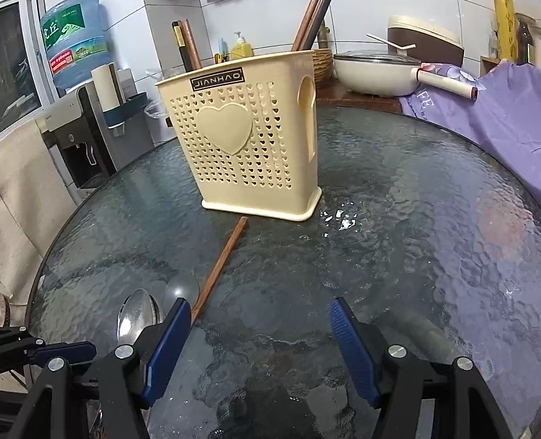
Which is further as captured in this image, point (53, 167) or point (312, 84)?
point (53, 167)

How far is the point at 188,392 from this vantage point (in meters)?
0.13

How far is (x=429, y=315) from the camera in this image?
14.9cm

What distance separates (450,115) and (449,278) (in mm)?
583

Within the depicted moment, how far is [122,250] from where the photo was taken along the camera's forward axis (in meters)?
0.26

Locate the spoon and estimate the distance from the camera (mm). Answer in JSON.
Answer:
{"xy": [138, 311], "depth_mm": 161}

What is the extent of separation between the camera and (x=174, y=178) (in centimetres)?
38.8

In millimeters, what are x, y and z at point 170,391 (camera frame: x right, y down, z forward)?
(-66, 115, 132)

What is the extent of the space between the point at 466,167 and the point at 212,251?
382 millimetres

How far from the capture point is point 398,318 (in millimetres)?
154

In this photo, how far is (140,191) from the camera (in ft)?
1.24

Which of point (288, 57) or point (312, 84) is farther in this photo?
point (312, 84)

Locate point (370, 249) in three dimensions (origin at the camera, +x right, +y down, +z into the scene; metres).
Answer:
(0.088, 0.026, 0.209)

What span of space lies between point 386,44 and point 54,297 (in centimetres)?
129.0

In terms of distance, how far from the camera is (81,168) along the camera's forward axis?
0.86 metres

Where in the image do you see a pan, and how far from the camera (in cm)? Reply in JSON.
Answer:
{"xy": [374, 72], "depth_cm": 56.8}

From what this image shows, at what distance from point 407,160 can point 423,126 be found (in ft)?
0.65

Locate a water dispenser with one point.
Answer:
(74, 105)

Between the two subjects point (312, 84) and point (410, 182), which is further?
point (410, 182)

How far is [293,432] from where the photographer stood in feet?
0.35
